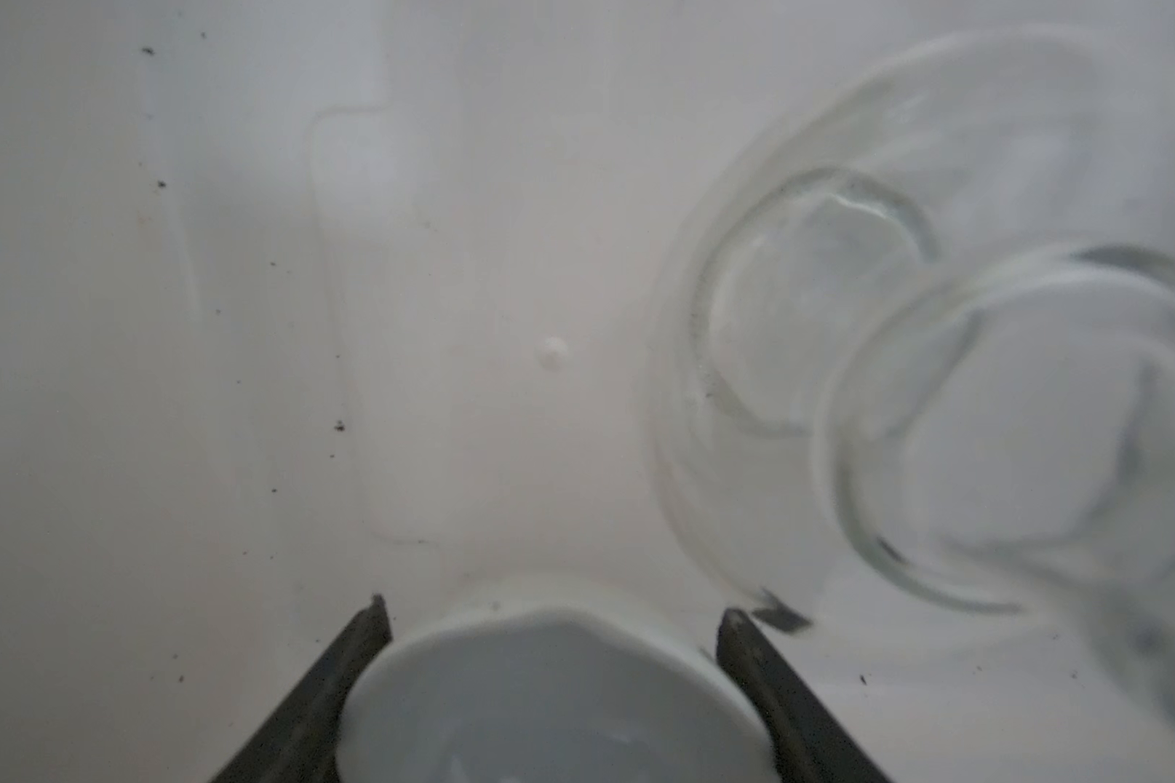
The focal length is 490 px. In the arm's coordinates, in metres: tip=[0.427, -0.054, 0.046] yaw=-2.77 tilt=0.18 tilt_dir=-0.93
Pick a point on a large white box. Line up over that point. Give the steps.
Large white box: at (84, 305)
Going straight down, the gripper lands at: (555, 533)
Gap right in the image ≈ -0.107 m
Gap up in the image ≈ 0.056 m
Image right, in the arm's axes = (cos(yaw), sin(yaw)) = (cos(-2.77), sin(-2.77)) = (-0.932, -0.363)
Image up, in the arm's axes = (-sin(yaw), cos(yaw)) = (0.363, -0.932)
Move = gap right × image right + gap up × image up = -0.107 × (-0.932, -0.363) + 0.056 × (0.363, -0.932) = (0.120, -0.013) m
Goal = tip + move = (0.427, -0.054) + (0.120, -0.013) = (0.547, -0.067) m
Length of the move = √(0.120² + (-0.013)²) = 0.121 m
Lined up to begin with (within 0.02 m)? 0.121 ≥ 0.02, so no
